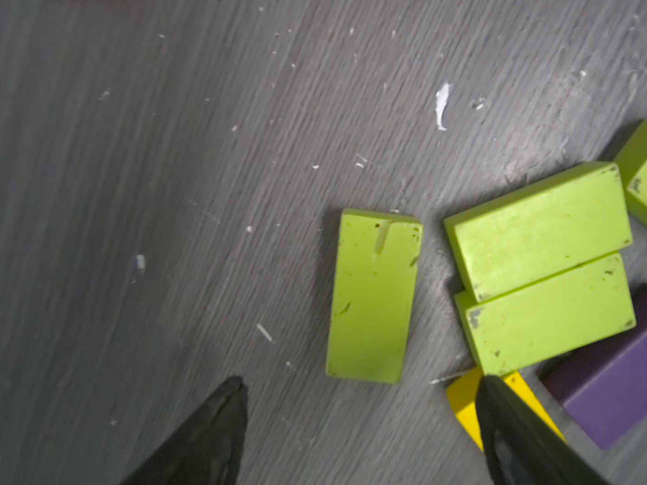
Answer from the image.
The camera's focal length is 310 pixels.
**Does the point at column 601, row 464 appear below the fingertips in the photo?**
Yes.

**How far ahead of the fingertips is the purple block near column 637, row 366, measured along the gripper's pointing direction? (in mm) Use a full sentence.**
The gripper's remaining advance to be level with the purple block near column 637, row 366 is 20 mm.

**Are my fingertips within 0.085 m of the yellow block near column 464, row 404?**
yes

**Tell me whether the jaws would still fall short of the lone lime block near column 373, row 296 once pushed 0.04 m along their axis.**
no

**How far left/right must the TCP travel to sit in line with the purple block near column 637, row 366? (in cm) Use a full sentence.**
The arm's lateral step to align the jaws with the purple block near column 637, row 366 is 10.8 cm to the right.

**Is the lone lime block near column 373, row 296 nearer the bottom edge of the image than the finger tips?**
No.

